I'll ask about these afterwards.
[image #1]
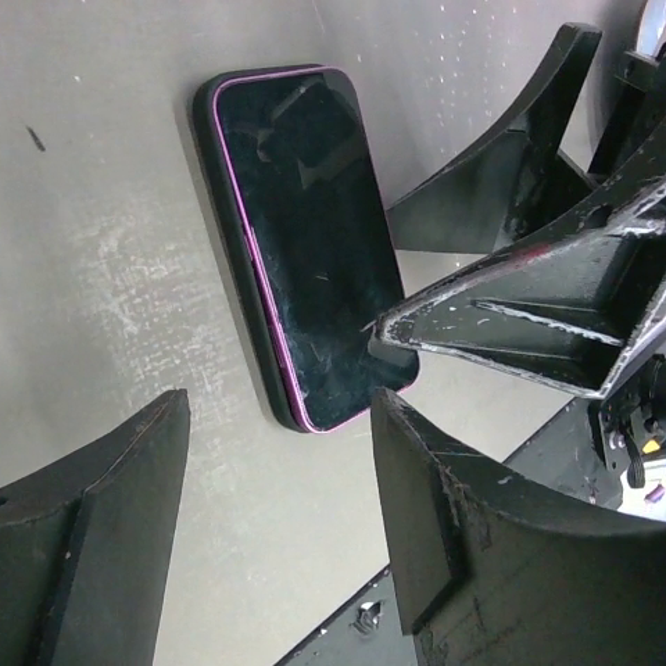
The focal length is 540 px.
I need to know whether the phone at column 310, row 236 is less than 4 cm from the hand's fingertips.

no

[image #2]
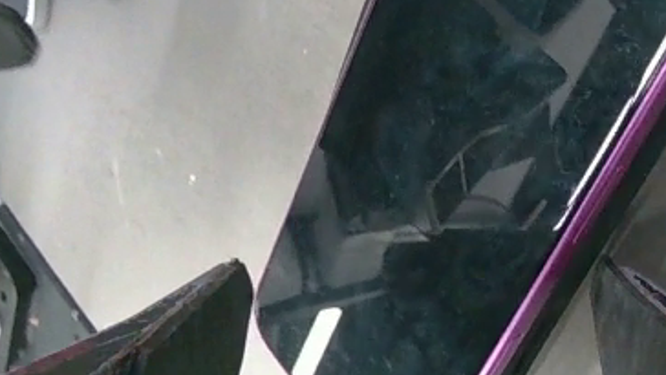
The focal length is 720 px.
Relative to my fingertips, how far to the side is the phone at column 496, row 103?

1.5 cm right

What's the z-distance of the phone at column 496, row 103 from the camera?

~14.0 cm

